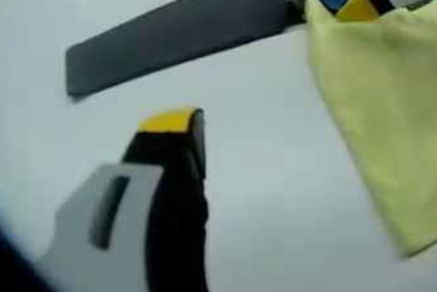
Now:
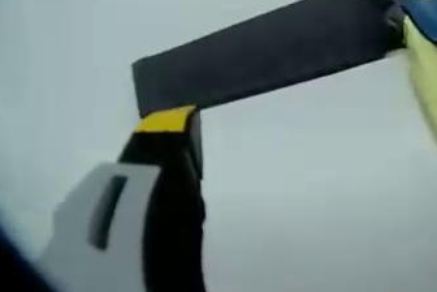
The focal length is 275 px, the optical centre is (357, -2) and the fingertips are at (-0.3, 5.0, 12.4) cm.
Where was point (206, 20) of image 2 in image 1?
[131, 7]
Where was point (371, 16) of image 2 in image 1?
out of view
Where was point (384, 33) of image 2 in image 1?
[284, 9]
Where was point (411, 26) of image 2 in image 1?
[314, 2]
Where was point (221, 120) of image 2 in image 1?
[131, 94]
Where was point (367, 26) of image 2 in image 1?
[270, 4]
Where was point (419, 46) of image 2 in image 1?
[319, 20]
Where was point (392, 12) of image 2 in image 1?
out of view
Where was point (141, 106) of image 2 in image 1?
[69, 88]
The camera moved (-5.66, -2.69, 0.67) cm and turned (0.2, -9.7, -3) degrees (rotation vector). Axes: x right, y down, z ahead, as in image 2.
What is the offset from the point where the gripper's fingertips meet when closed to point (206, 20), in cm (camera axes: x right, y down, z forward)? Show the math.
In image 1: (131, 7)
Lens distortion: too large to triangulate
Depth by eye ≈ 30.0 cm
Right of the camera ≈ -18.5 cm
Down from the camera ≈ 2.6 cm
Offset = (right, down, depth) - fingertips = (-18.5, 2.6, 30.0) - (-0.3, 5.0, 12.4) = (-18.2, -2.4, 17.6) cm
Would the fingertips close on that exact spot? no
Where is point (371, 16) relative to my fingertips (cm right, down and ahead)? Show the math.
In image 1: out of view, so can't triangulate
Depth by eye ≈ 33.1 cm
Right of the camera = (x - centre x) × depth / focal length = (371 - 357) × 33.1 / 275 = 1.7 cm
Down from the camera = (y - centre y) × depth / focal length = (16 - (-2)) × 33.1 / 275 = 2.2 cm
Offset = (right, down, depth) - fingertips = (1.7, 2.2, 33.1) - (-0.3, 5.0, 12.4) = (2.0, -2.8, 20.7) cm
Would the fingertips close on that exact spot? no
